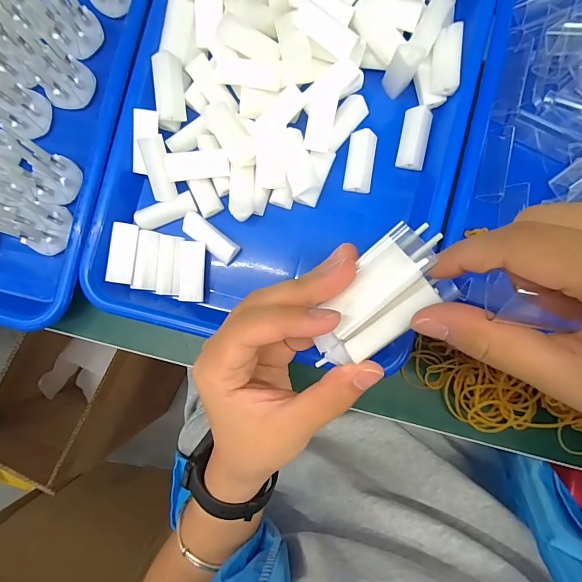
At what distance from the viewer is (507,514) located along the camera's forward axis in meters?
0.276

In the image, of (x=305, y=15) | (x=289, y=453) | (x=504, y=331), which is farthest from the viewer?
(x=305, y=15)

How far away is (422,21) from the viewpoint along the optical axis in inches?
10.98

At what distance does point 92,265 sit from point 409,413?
0.270m

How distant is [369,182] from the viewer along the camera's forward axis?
30.1cm

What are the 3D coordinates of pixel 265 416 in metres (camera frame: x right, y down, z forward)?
(-0.013, 0.062, 0.191)

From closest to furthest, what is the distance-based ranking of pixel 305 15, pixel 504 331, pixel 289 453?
1. pixel 504 331
2. pixel 289 453
3. pixel 305 15

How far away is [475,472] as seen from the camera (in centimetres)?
37.2

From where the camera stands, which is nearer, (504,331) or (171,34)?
(504,331)

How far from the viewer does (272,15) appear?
28.4cm

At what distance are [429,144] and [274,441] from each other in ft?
0.815

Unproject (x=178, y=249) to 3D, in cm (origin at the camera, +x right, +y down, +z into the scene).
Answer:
(-8.5, -3.2, 29.1)

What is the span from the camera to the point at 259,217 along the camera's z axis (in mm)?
305

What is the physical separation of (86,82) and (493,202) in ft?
1.095

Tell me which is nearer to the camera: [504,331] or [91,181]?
[504,331]

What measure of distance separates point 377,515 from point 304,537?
0.060 m

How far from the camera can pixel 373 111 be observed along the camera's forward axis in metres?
0.309

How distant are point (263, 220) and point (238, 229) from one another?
21mm

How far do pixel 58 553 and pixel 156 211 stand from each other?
612 mm

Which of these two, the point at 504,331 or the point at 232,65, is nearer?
the point at 504,331

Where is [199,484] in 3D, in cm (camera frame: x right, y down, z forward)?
(-5.6, 11.9, 23.6)

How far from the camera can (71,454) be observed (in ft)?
1.922

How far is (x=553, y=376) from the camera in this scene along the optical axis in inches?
5.27
